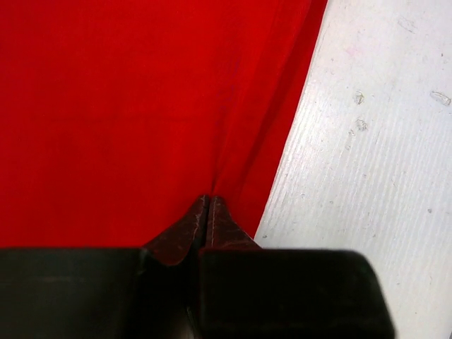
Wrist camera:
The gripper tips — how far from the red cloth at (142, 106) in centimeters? Around 6.4 centimetres to the red cloth.
